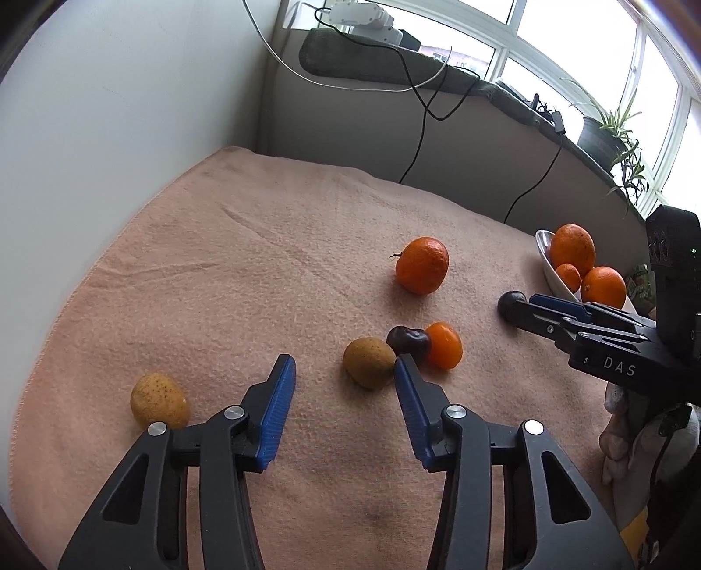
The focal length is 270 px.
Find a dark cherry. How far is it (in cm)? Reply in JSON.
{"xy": [408, 342], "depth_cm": 13.5}
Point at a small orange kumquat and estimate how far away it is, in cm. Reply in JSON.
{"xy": [445, 344], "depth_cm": 14.3}
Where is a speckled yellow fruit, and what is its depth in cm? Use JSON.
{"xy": [160, 400], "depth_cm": 8.1}
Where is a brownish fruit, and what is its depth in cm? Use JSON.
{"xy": [368, 363], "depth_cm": 12.1}
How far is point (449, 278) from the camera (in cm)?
20.9
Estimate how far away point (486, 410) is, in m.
0.131
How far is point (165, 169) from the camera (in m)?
0.184
